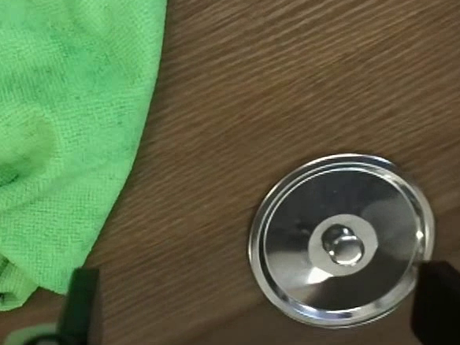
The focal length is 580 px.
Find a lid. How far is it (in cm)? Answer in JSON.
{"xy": [342, 235], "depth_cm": 30.6}
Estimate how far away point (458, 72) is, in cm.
28.6
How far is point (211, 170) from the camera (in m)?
0.305
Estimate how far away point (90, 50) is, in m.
0.272
